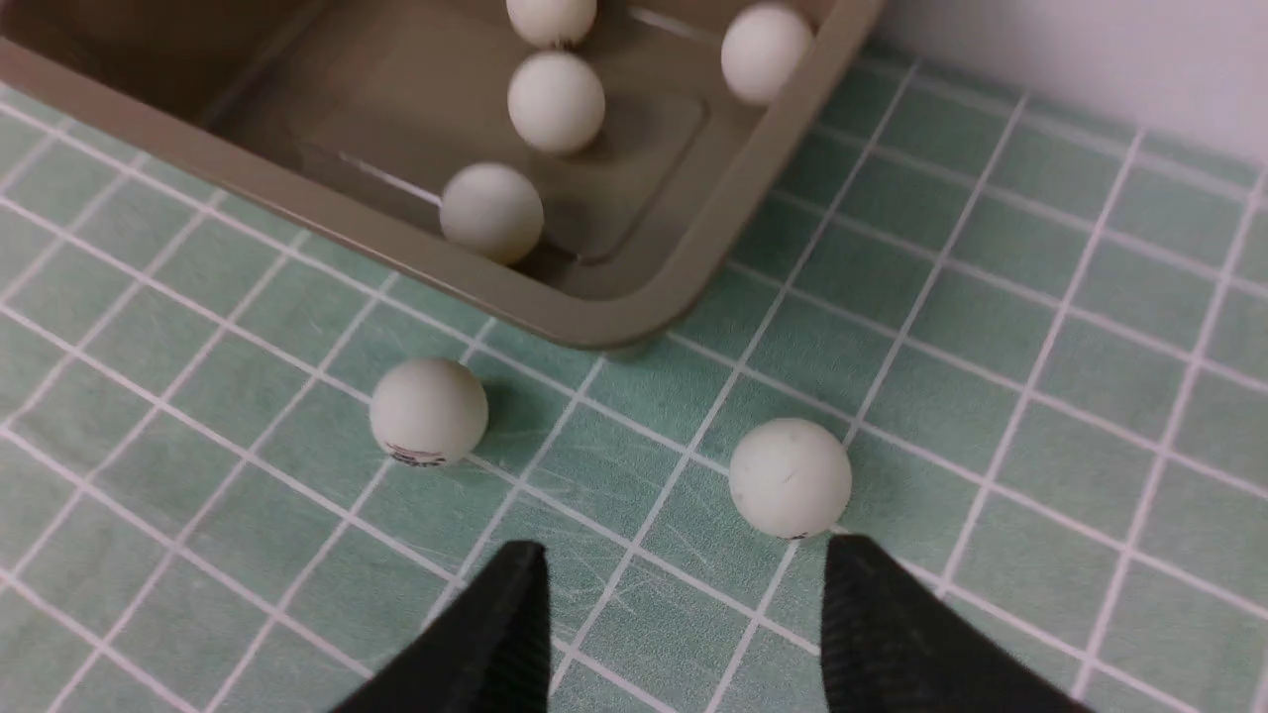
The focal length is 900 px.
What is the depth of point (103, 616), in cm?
29.9
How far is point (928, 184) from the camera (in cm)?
33.1
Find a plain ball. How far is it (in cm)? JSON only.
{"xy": [791, 478], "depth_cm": 25.7}
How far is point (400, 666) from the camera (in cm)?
8.3
